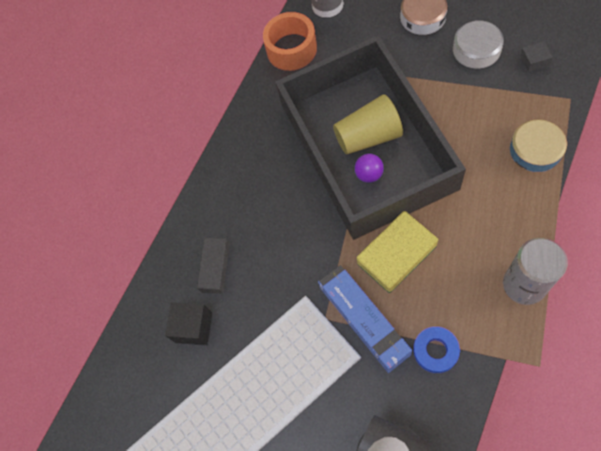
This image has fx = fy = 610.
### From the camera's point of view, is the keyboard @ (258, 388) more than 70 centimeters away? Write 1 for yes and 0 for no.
1

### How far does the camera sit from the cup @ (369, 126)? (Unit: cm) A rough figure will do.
roughly 101 centimeters

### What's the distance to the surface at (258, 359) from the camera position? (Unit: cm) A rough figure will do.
roughly 94 centimeters

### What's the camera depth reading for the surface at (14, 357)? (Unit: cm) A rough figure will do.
roughly 182 centimeters

